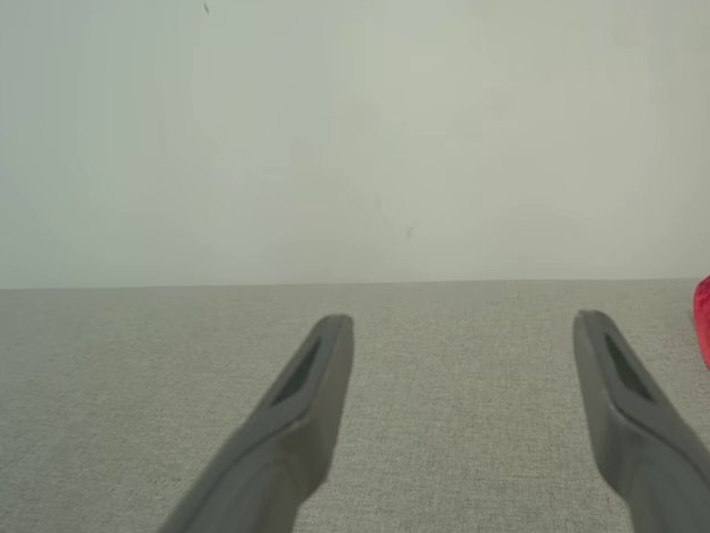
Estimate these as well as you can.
Q1. How far away does the spot at pixel 191,238 sit from the point where this was shot, in centimeters?
A1. The depth is 74.2 cm.

Q2. How far away does the spot at pixel 163,419 sit from the point where this was shot, in centimeters?
A2. The depth is 34.1 cm.

Q3. How far away does the spot at pixel 443,305 sit from the point where this was shot, in centimeters?
A3. The depth is 43.7 cm.

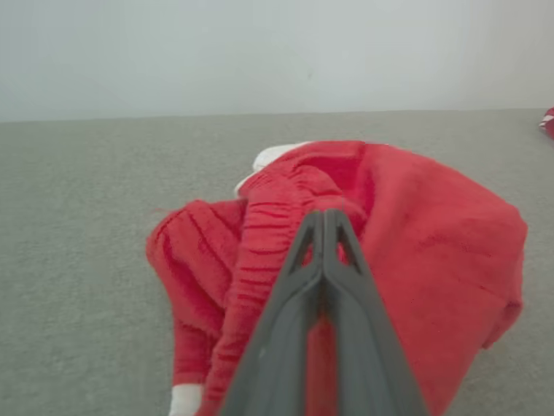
Q4. How far away does the spot at pixel 186,262 sit from the point where this was shot, in centimeters?
A4. The depth is 17.7 cm.

Q5. How far away does the spot at pixel 265,139 sit from the point where this was shot, in centimeters?
A5. The depth is 36.3 cm.

Q6. How far away does the spot at pixel 129,366 sit from the point where this was shot, in centimeters?
A6. The depth is 18.2 cm.

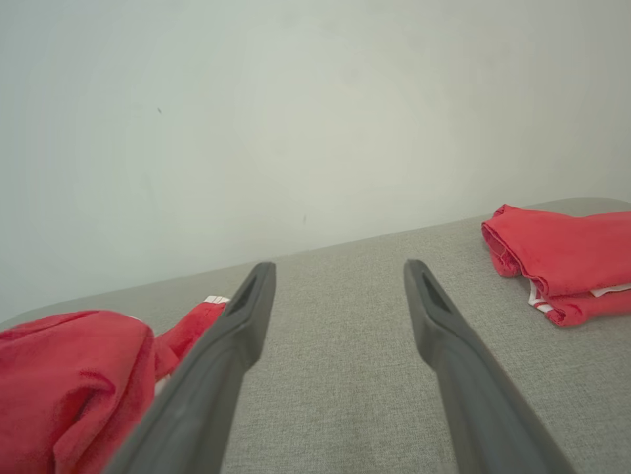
Q7. How far away does the spot at pixel 587,341 sit from the point where this was shot, in centimeters?
A7. The depth is 20.3 cm.

Q8. How far away does the spot at pixel 488,287 sit from the point where this was shot, in centimeters?
A8. The depth is 28.3 cm.

Q9. How far away does the spot at pixel 531,87 sit from the point where this was shot, in centimeters?
A9. The depth is 50.5 cm.

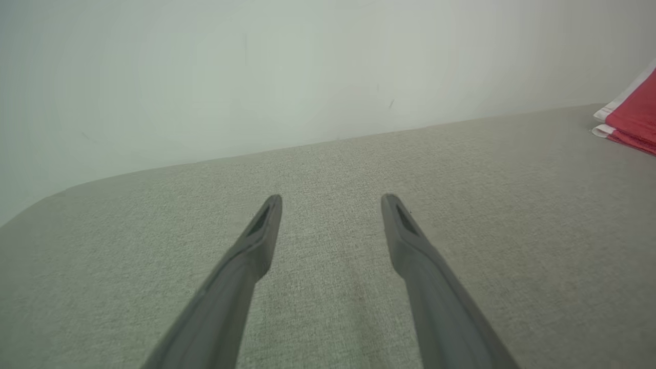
Q10. How far away does the spot at pixel 58,356 sit from the point where this was shot, in centimeters?
A10. The depth is 14.5 cm.

Q11. How far away does the spot at pixel 589,87 sit from the point where this was shot, in centimeters?
A11. The depth is 59.1 cm.

Q12. How far away does the spot at pixel 256,85 sit from the point where this was shot, in centimeters?
A12. The depth is 46.1 cm.

